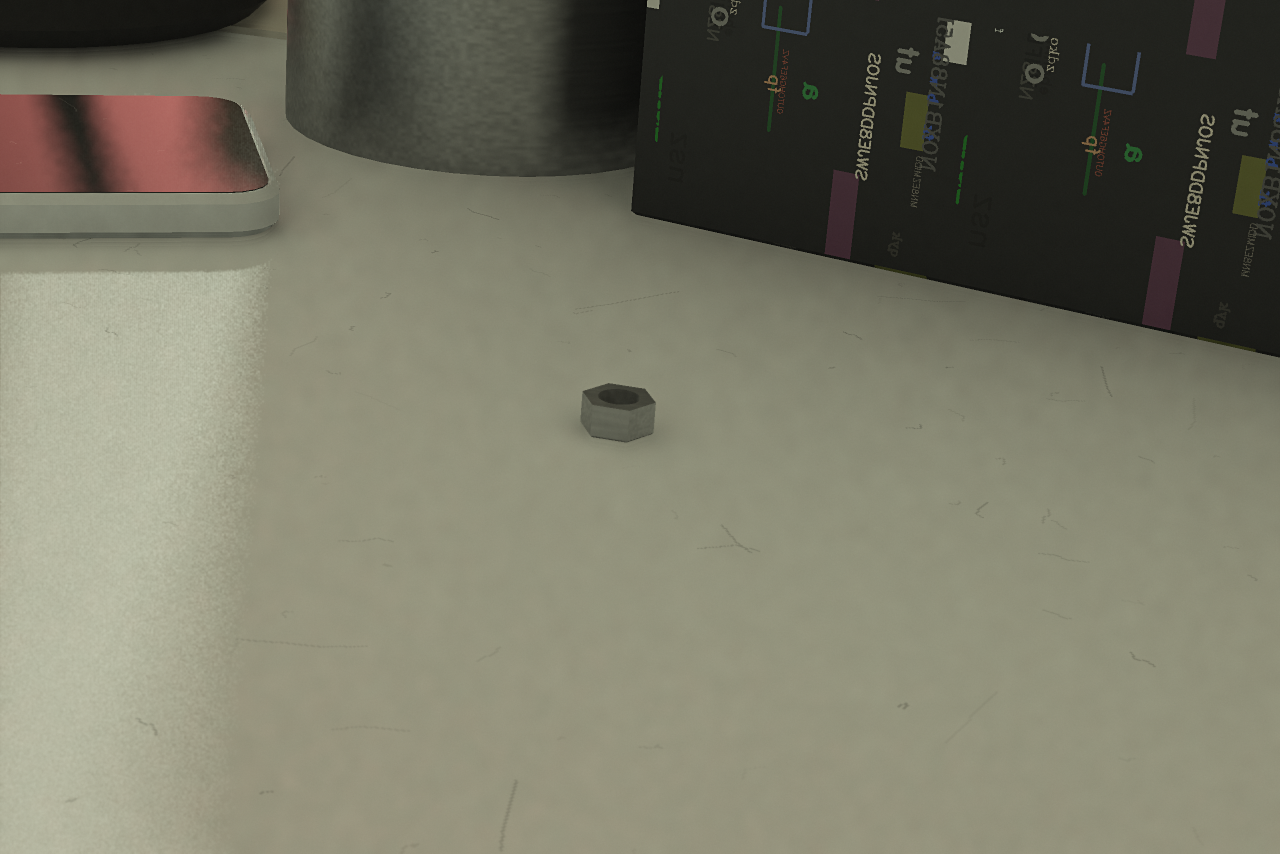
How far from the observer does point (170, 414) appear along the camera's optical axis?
1.122 feet

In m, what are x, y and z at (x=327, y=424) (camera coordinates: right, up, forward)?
(-0.045, 0.000, 0.343)

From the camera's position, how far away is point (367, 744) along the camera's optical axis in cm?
25.9

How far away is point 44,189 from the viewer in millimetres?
410

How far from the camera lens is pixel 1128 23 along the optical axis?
1.298 feet

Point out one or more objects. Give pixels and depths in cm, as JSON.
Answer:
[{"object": "nut", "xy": [618, 412], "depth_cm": 34.3}]

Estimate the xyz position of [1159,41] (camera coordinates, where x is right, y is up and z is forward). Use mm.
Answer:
(86, 64, 394)

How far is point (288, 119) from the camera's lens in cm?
49.4

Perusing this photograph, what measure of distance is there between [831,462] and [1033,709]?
7.4 centimetres

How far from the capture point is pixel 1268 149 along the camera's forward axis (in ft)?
1.284

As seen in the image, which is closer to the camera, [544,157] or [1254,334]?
[1254,334]

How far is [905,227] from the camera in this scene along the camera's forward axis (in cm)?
42.5

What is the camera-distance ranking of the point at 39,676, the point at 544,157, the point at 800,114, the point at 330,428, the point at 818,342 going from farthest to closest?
the point at 544,157 → the point at 800,114 → the point at 818,342 → the point at 330,428 → the point at 39,676

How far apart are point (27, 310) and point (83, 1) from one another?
0.167m

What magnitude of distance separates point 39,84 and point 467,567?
24.8 centimetres

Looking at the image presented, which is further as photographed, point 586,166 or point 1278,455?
point 586,166

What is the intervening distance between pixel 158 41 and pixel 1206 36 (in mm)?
255

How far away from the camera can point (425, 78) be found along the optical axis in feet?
1.515
